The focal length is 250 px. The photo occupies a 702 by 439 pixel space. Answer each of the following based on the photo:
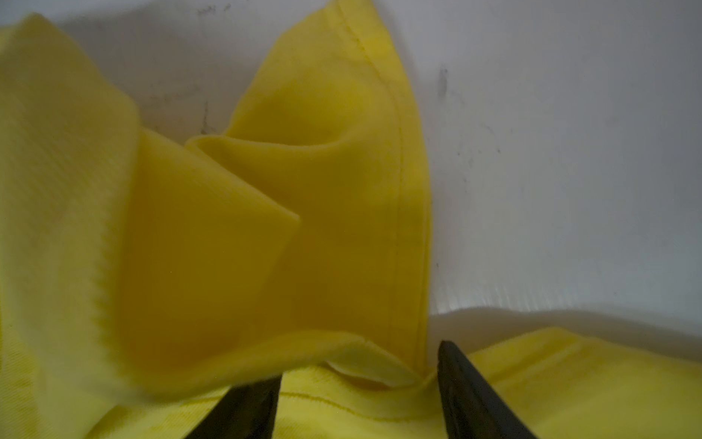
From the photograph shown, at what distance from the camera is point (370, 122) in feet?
0.353

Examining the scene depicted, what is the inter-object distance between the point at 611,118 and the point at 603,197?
0.106 ft

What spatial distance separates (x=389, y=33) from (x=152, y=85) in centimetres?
11.7

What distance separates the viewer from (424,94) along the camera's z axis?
11.3 centimetres

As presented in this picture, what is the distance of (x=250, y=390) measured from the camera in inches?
2.92

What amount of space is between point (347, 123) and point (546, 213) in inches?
3.78

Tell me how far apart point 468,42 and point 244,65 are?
0.104 meters

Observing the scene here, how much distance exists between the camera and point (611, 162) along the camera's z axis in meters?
0.107

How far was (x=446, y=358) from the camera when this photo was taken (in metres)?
0.091

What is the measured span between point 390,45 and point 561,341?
0.142 m

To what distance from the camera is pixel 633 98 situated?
10.6 centimetres

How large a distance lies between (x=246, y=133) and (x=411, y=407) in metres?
0.133

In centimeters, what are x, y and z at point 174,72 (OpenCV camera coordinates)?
(-8.6, -6.7, 12.3)

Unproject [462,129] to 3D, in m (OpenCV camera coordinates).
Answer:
(0.050, -0.038, 0.112)

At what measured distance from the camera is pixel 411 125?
4.31 inches

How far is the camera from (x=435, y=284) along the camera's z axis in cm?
11.8

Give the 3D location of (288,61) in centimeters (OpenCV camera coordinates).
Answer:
(-2.8, -6.6, 11.2)

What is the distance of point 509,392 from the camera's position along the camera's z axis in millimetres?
106
